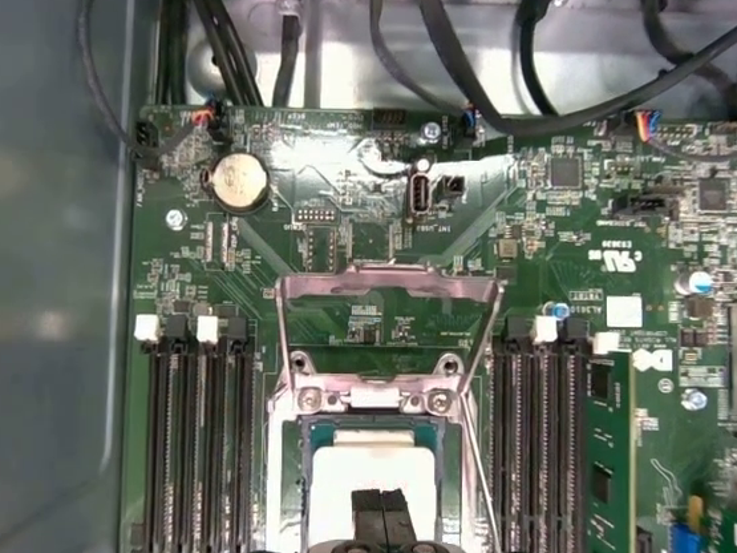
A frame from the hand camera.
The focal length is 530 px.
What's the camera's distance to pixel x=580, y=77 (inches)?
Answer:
8.8 inches
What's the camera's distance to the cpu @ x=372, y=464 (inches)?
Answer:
7.2 inches
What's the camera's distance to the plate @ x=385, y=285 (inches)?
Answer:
7.6 inches
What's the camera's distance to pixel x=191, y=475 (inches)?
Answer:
7.1 inches
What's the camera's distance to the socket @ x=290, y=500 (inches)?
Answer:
7.3 inches
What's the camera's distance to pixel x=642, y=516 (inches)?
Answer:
7.7 inches
